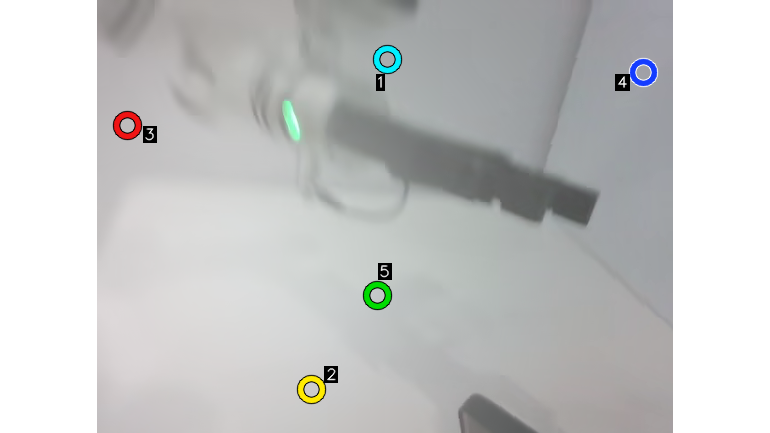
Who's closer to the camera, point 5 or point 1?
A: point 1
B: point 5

B

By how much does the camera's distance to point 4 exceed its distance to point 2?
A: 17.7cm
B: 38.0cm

A

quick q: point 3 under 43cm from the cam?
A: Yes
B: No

B

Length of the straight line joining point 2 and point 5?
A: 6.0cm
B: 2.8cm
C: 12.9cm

C

